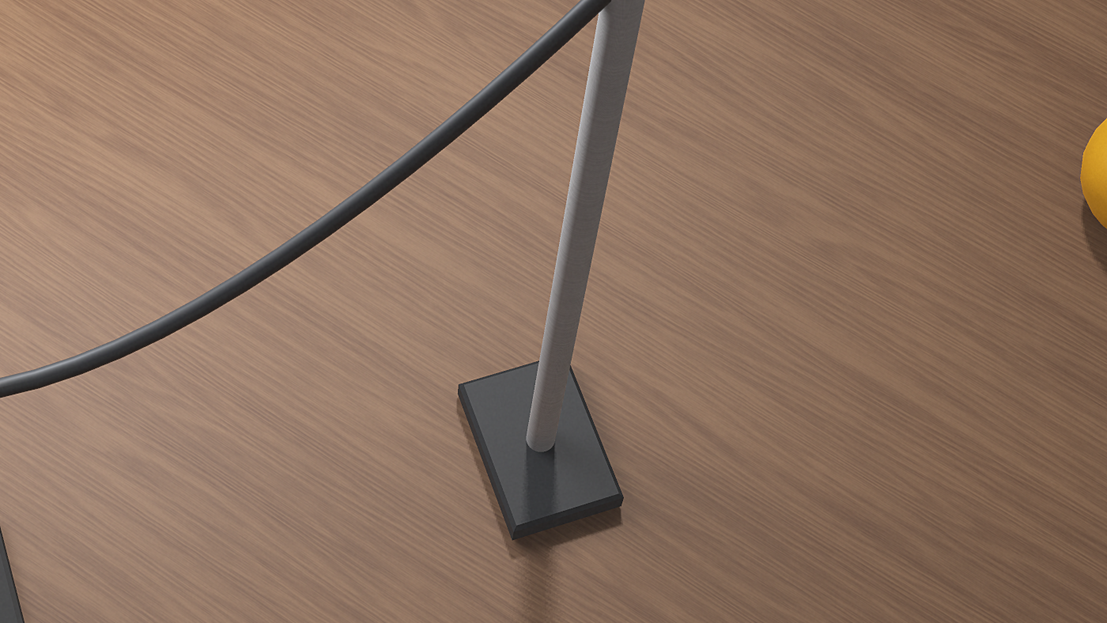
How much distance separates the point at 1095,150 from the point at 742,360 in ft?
0.695

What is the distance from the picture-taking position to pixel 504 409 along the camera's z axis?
3.088 feet

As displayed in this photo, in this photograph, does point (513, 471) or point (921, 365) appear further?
point (921, 365)

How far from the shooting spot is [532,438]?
0.923 m

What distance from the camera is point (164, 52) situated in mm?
1037

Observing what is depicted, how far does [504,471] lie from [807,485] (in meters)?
0.150

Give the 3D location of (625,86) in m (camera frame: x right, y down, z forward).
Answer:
(0.024, -0.076, 0.662)

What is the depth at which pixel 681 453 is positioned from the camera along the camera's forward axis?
95.5cm

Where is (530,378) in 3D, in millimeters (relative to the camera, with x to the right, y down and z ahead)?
(-11, 32, 950)

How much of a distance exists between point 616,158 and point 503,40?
0.308ft

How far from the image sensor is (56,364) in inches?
27.85

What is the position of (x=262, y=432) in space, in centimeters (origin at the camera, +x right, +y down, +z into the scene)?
(-14.0, 5.8, 94.2)

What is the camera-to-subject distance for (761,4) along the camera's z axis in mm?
1083

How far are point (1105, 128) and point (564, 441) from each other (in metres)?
0.325

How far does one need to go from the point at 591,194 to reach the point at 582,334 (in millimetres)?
265

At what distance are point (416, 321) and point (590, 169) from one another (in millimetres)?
289

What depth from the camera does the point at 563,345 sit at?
2.729ft

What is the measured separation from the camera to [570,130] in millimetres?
1035

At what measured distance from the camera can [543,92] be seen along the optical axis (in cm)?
104.5
